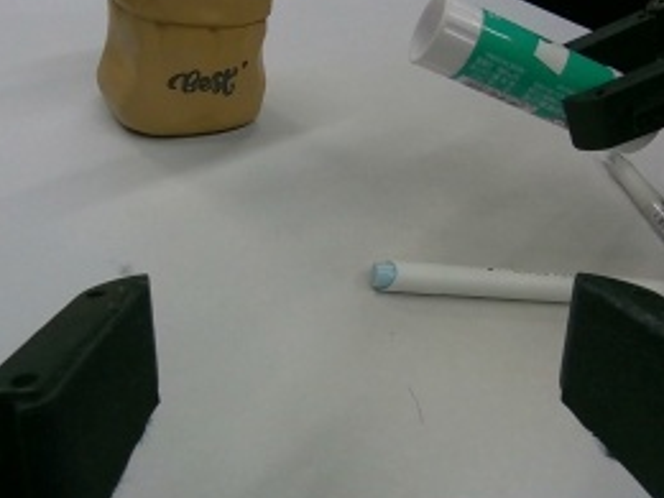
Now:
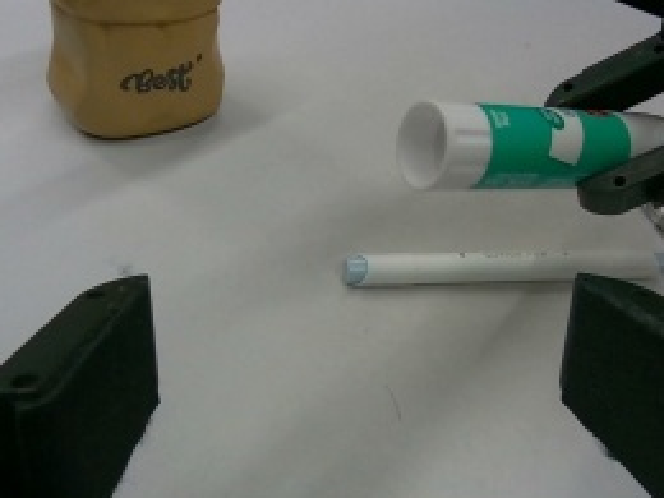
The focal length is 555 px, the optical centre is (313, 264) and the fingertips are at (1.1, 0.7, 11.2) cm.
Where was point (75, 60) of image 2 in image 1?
[127, 56]
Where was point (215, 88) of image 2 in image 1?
[256, 96]
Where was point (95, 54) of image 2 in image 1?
[147, 52]
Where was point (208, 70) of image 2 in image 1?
[251, 78]
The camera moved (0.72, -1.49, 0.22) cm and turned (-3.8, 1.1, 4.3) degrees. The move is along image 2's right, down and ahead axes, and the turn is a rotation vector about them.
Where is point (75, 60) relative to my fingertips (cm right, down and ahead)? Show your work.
Match in image 1: (127, 56)
Lens distortion: small
With the camera's turn undone = (127, 56) rotated by (3.8, -1.1, -4.3) degrees = (93, 27)
Disparity in y = 27 - 60 = -33 px
Pixels from centre = 27 - 264 = -237 px
Depth = (focal length × move down - pixels from centre × move ahead) / disparity = (555 × (-1.49) - (-237) × 0.22) / (-33) = (-826.95 - (-52.14)) / (-33) = -774.81 / (-33) = 23.5 cm
Right of the camera = (x - centre x) × depth / focal length = (75 - 313) × 23.5 / 555 = -10.1 cm
Down from the camera = (y - centre y) × depth / focal length = (60 - 264) × 23.5 / 555 = -8.6 cm
Offset = (right, down, depth) - fingertips = (-10.1, -8.6, 23.5) - (1.1, 0.7, 11.2) = (-11.2, -9.3, 12.3) cm
Between the fingers? no
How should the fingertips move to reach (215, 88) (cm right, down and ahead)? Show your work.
Match in image 1: (256, 96)
Lens distortion: small
With the camera's turn undone = (256, 96) rotated by (3.8, -1.1, -4.3) degrees = (230, 60)
Disparity in y = 60 - 88 = -28 px
Pixels from centre = 60 - 264 = -204 px
Depth = (focal length × move down - pixels from centre × move ahead) / disparity = (555 × (-1.49) - (-204) × 0.22) / (-28) = (-826.95 - (-44.88)) / (-28) = -782.07 / (-28) = 27.9 cm
Right of the camera = (x - centre x) × depth / focal length = (215 - 313) × 27.9 / 555 = -4.9 cm
Down from the camera = (y - centre y) × depth / focal length = (88 - 264) × 27.9 / 555 = -8.8 cm
Offset = (right, down, depth) - fingertips = (-4.9, -8.8, 27.9) - (1.1, 0.7, 11.2) = (-6.0, -9.5, 16.7) cm
Between the fingers? no
